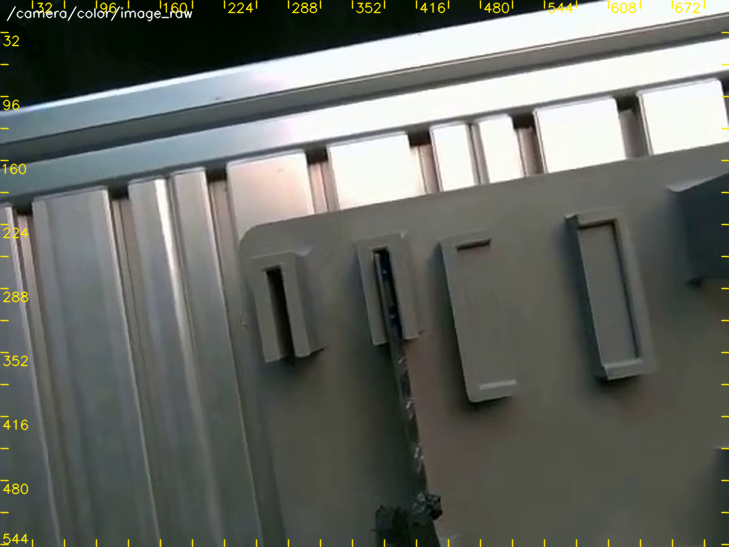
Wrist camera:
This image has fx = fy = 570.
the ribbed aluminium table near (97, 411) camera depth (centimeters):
21.5
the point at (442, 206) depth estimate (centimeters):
20.6
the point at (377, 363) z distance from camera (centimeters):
20.5
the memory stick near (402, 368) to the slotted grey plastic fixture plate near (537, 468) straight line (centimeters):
6.1
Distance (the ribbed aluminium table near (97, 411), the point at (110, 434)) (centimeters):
1.0
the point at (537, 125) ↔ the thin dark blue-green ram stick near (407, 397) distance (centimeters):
11.3
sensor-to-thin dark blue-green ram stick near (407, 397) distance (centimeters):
19.9
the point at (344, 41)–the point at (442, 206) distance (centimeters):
95.0
